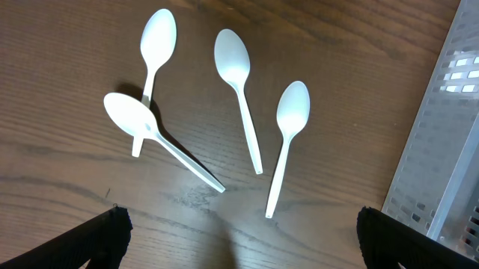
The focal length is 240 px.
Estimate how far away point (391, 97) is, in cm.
28.1
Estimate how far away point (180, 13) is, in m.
0.262
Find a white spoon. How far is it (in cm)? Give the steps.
Location: (232, 58)
Edges: (225, 29), (252, 161)
Size in pixels = sqrt((252 - 225)^2 + (161 - 29)^2) = 135 px
Actual size ≈ 15.3 cm
Depth = focal length * actual size / size in pixels = 240 * 15.3 / 135 = 27.2 cm
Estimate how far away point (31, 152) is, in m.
0.285
